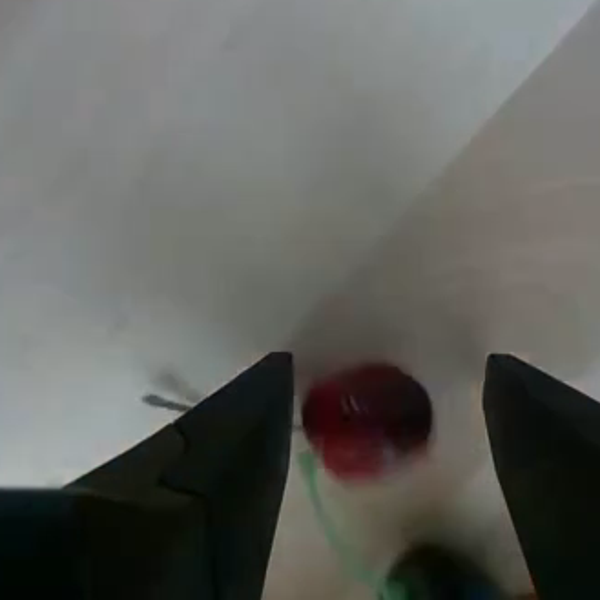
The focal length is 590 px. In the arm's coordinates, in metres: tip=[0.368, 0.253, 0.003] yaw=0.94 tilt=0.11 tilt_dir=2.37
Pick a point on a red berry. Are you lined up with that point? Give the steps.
Red berry: pixel (365, 416)
Spot straight below the gripper: (374, 343)
Offset right in the image ≈ -0.002 m
Offset up in the image ≈ -0.015 m
Image right, in the arm's axes = (cos(yaw), sin(yaw)) = (cos(0.94), sin(0.94)) = (0.590, 0.808)
Image up, in the arm's axes = (-sin(yaw), cos(yaw)) = (-0.808, 0.590)
Move = offset right * image right + offset up * image up = -0.002 * (0.590, 0.808) + (-0.015) * (-0.808, 0.590) = (0.011, -0.010) m
New position = tip + move = (0.368, 0.253) + (0.011, -0.010) = (0.379, 0.243) m
Length of the move = sqrt(0.011^2 + (-0.010)^2) = 0.015 m
Lined up (within 0.02 m)? 0.015 < 0.02, so yes
